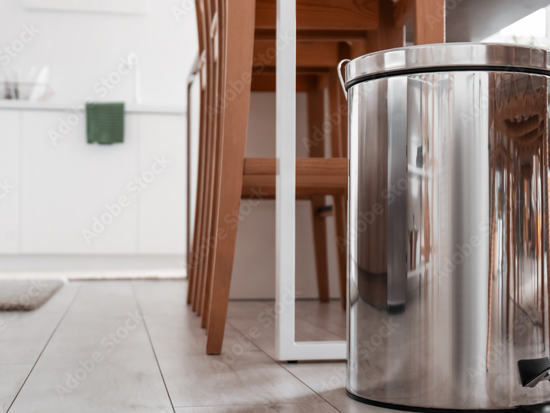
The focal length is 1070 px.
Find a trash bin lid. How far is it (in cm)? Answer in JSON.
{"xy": [457, 60], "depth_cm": 152.2}
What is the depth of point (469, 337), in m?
1.52
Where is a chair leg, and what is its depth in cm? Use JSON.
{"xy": [198, 209], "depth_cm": 266.9}
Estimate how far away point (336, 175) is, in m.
1.96
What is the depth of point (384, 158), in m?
1.56
